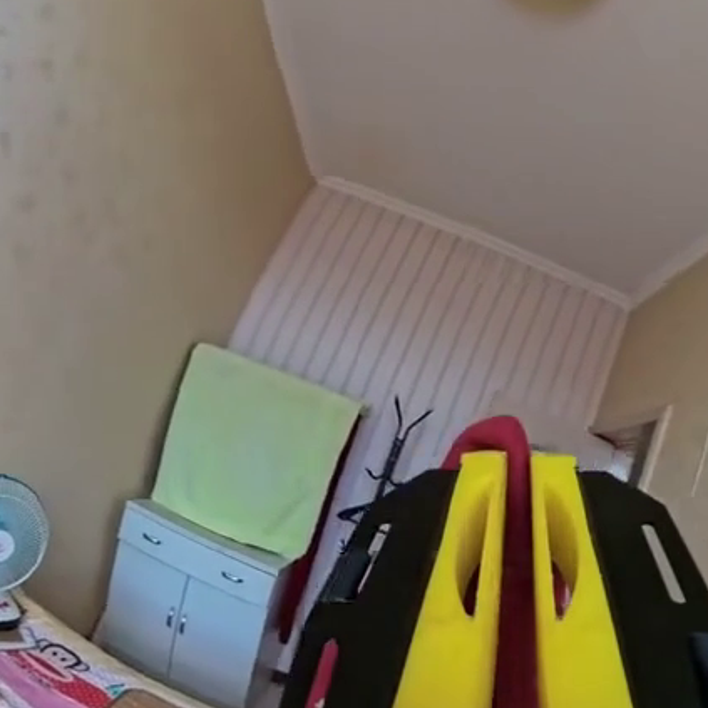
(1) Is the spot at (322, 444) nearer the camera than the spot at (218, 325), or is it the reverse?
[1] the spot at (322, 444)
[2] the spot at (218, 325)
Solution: [1]
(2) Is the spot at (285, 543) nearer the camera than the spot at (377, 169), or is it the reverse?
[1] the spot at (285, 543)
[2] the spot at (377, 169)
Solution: [1]
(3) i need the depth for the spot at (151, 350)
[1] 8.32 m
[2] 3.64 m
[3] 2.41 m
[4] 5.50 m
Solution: [3]
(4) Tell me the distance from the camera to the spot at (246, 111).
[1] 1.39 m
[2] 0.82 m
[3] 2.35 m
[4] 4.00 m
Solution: [3]
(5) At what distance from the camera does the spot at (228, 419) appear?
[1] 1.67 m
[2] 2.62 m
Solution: [2]
